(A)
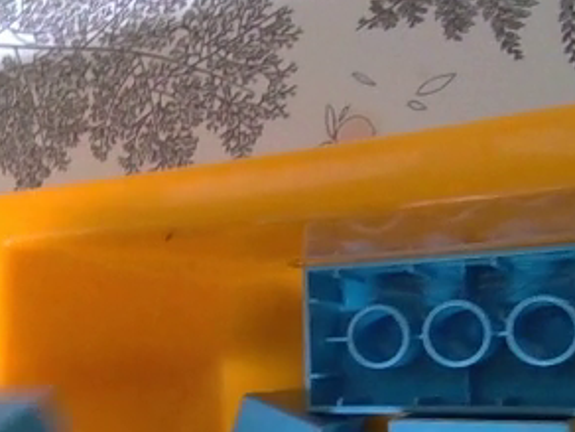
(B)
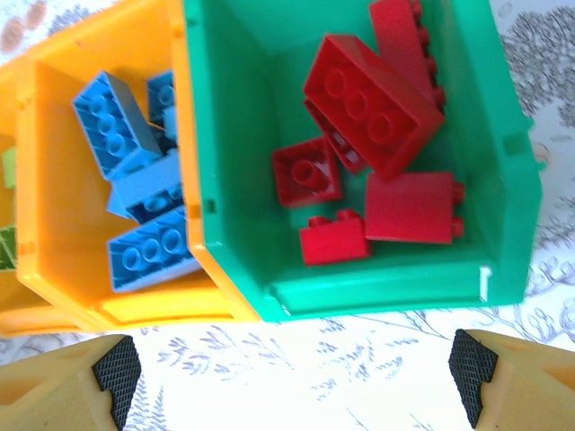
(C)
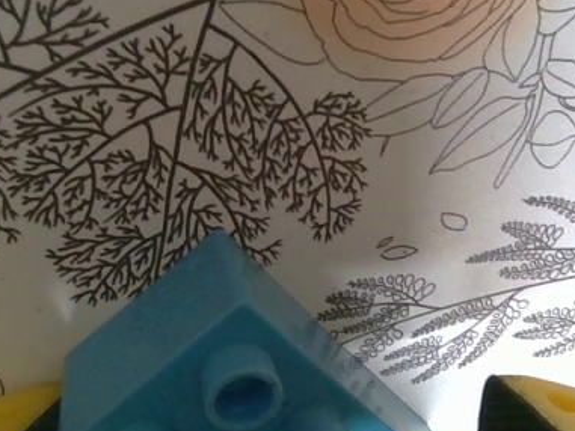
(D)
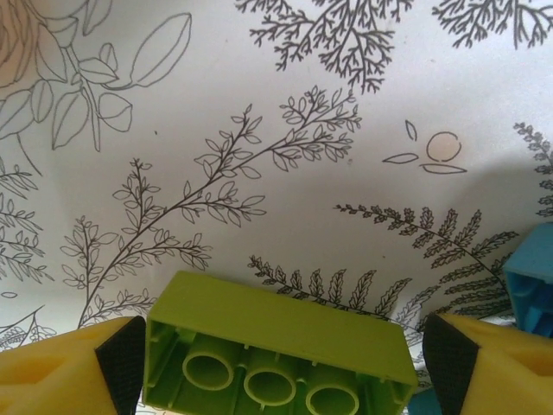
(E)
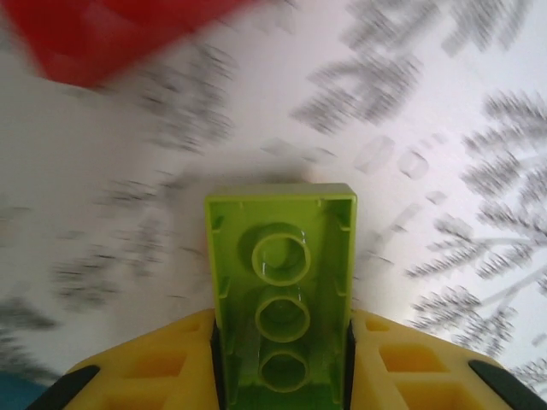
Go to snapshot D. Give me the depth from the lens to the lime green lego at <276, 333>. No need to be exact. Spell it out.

Eight centimetres

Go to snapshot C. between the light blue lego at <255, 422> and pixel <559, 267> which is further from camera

Pixel <559, 267>

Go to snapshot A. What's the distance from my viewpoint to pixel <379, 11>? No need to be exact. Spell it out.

Twenty centimetres

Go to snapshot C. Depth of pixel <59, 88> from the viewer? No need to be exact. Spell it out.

Seven centimetres

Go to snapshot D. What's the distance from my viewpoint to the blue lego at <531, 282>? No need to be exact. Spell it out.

Seven centimetres

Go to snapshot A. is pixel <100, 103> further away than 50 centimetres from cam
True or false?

False

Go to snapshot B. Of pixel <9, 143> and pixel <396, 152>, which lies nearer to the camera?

Pixel <396, 152>

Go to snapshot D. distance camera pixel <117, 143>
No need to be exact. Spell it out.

Nine centimetres

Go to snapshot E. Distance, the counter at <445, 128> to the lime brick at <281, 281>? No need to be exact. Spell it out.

Six centimetres

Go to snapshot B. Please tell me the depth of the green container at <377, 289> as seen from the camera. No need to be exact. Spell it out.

Sixteen centimetres

